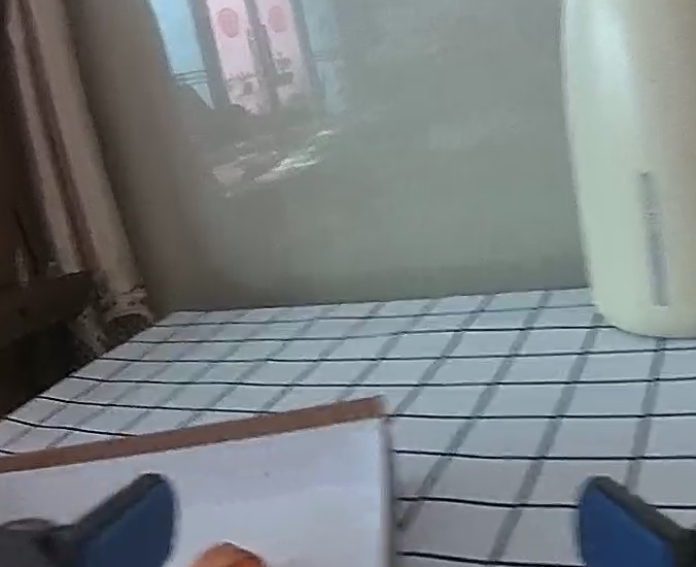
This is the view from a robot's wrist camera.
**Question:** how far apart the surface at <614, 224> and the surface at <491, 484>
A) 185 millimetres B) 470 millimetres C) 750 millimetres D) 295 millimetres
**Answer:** A)

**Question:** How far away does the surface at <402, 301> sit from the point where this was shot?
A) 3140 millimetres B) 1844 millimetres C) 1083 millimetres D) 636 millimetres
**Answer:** D)

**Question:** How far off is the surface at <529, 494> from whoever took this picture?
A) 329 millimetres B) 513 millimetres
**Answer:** A)

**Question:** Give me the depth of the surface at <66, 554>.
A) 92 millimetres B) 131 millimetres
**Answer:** A)

